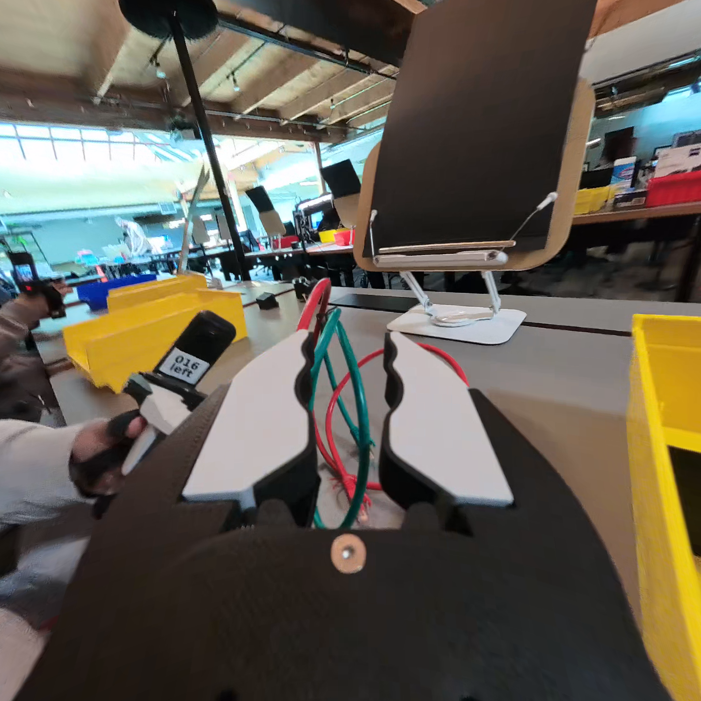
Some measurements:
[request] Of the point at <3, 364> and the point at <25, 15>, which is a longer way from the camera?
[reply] the point at <25, 15>
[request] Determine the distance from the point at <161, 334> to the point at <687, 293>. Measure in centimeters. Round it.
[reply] around 221 cm
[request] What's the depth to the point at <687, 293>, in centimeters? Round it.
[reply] around 145 cm
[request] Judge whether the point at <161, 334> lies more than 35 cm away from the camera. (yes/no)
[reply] yes
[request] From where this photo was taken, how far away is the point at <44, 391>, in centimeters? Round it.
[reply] around 79 cm
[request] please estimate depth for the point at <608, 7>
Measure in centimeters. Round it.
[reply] around 398 cm
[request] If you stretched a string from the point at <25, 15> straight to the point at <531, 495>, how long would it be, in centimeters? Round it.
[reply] around 594 cm
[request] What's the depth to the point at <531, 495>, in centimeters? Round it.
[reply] around 6 cm
